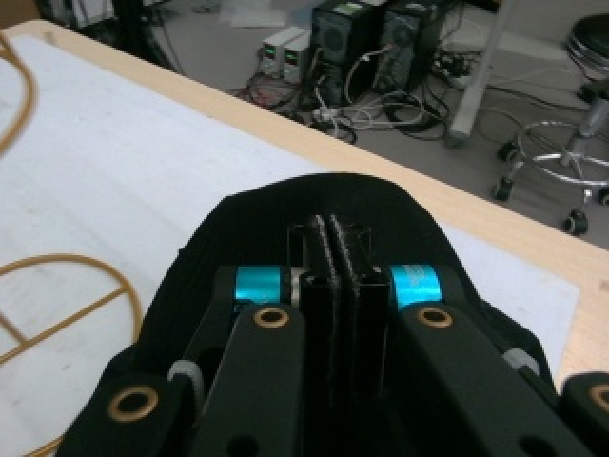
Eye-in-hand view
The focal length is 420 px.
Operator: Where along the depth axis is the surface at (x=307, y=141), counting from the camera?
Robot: 47.5 cm
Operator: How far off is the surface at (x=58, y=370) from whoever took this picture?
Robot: 26.7 cm
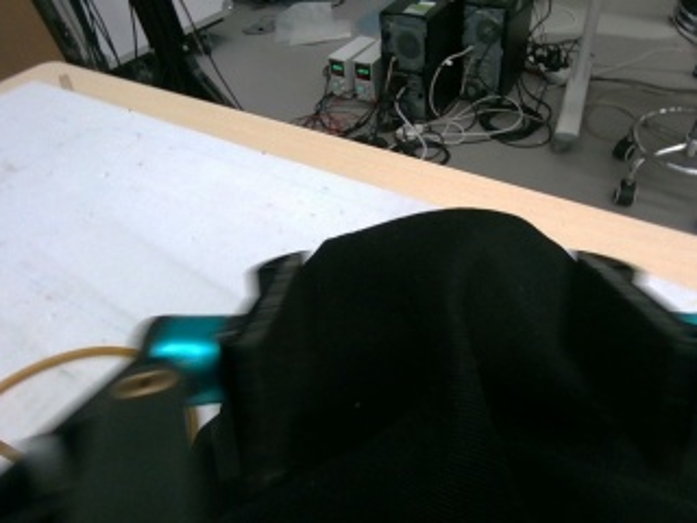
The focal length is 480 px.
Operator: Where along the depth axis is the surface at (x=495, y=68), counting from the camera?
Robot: 156.6 cm
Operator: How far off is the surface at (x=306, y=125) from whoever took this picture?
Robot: 173.1 cm
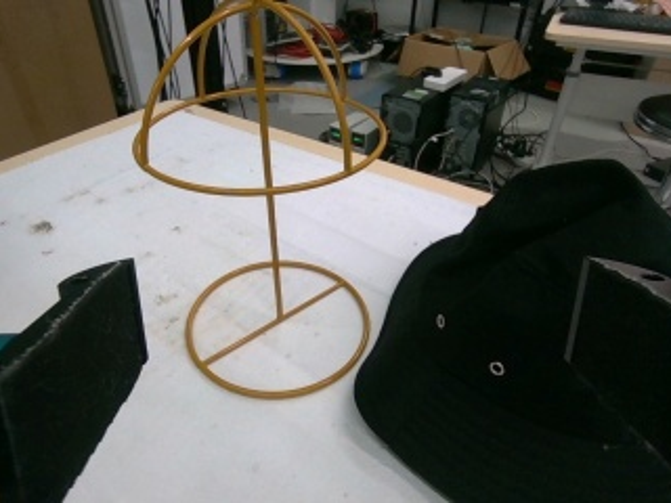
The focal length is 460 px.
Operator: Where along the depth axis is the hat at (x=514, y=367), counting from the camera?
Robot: 26.3 cm
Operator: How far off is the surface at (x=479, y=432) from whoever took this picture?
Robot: 28.0 cm
